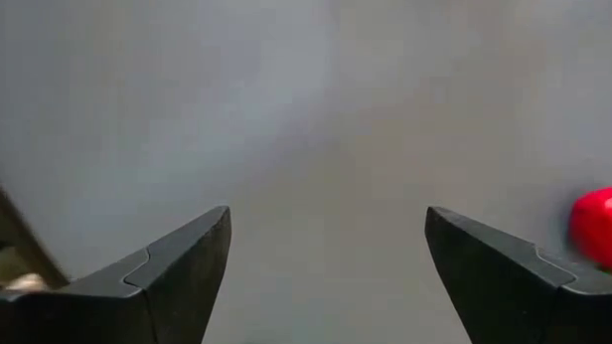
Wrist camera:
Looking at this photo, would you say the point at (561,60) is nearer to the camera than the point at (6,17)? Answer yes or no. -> no
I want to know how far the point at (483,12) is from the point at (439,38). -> 1.8 inches
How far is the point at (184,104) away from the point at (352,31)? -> 5.6 inches
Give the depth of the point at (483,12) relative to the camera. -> 10.6 inches
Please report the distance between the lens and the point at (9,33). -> 8.9 inches
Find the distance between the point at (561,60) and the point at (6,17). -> 17.2 inches
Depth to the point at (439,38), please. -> 10.5 inches
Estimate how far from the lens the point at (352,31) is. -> 10.1 inches
